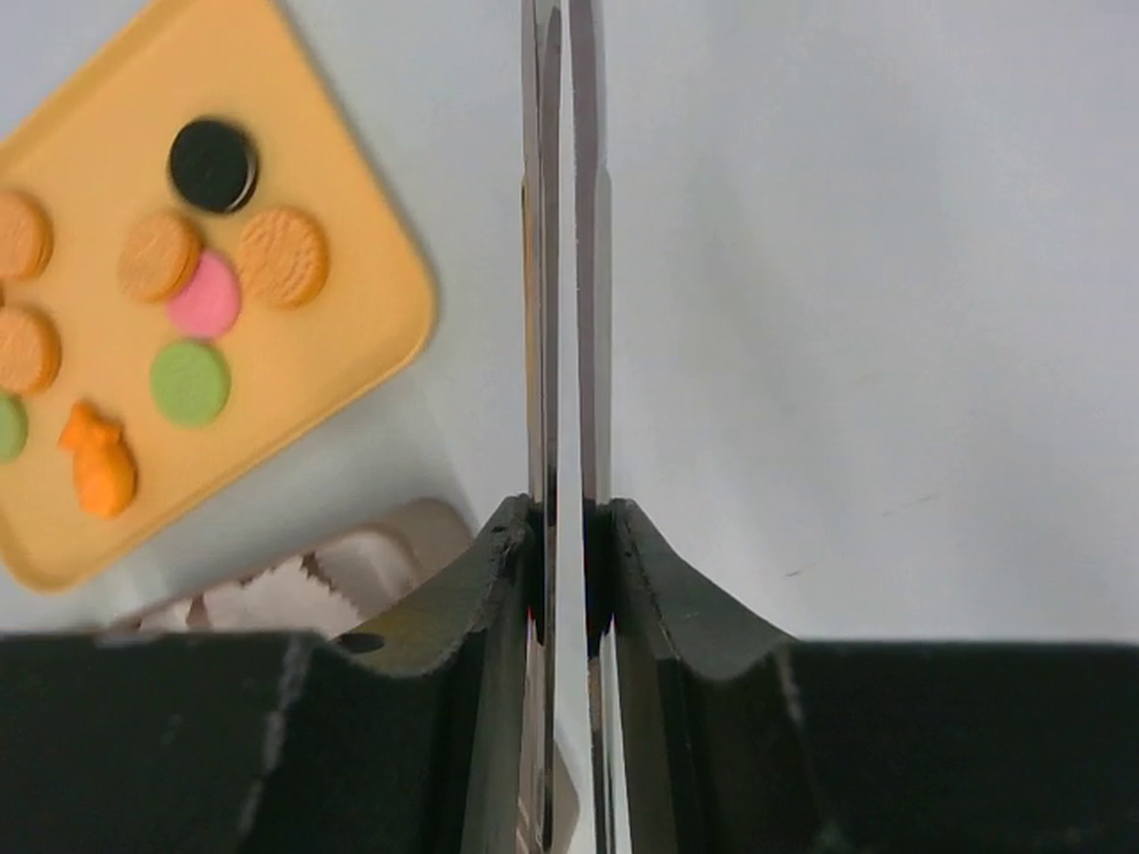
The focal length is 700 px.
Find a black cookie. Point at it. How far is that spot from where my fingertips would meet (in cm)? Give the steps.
Where the fingertips would meet: at (571, 510), depth ≈ 14.9 cm
Black cookie: at (210, 152), depth ≈ 33.3 cm
Ahead = object depth - fingertip depth = 33.3 - 14.9 = 18.4 cm
Right of the fingertips ≈ -17.6 cm
Down from the fingertips ≈ -15.2 cm
Distance = √(ahead² + right² + down²) = √(18.4² + (-17.6)² + (-15.2)²) = 29.7 cm
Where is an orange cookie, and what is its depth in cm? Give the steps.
Position in the image: (282, 249)
Opposite edges: (282, 207), (282, 306)
Size in pixels = 306 - 207 = 99 px
Real size ≈ 4.7 cm
Distance from the camera = focal length × real size / size in pixels = 700 × 4.7 / 99 = 33.2 cm
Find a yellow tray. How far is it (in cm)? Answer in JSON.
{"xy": [191, 57], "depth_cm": 34.1}
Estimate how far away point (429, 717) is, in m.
0.05
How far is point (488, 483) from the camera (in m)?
0.33
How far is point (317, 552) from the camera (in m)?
0.32
